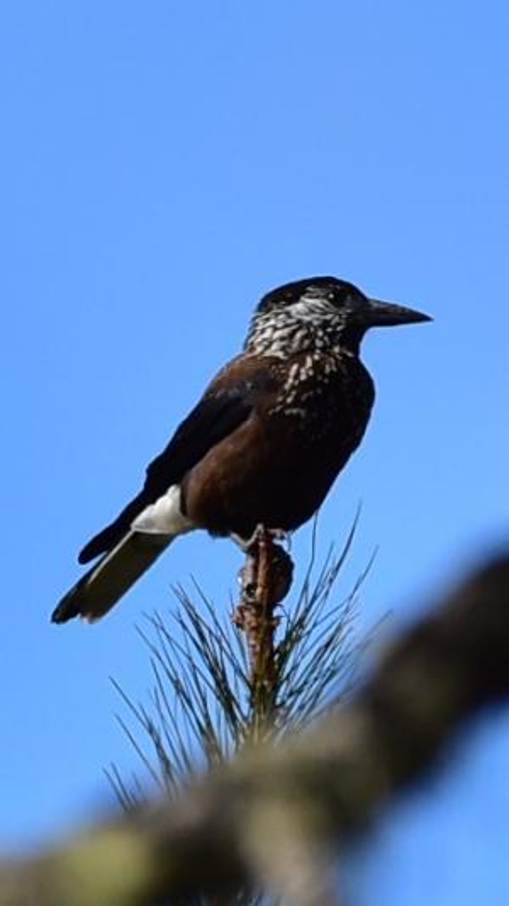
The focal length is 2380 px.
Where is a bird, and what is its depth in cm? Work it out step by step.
Pixel: (251, 436)
Endpoints: (65, 620), (377, 301)
Span in pixels = √((377 - 65)² + (620 - 301)²) = 446 px
Physical span ≈ 29.5 cm
Distance from the camera = focal length × physical span / span in pixels = 2380 × 29.5 / 446 = 157.4 cm
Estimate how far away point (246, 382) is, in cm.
158.0
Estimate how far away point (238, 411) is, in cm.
155.7
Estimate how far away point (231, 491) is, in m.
1.525
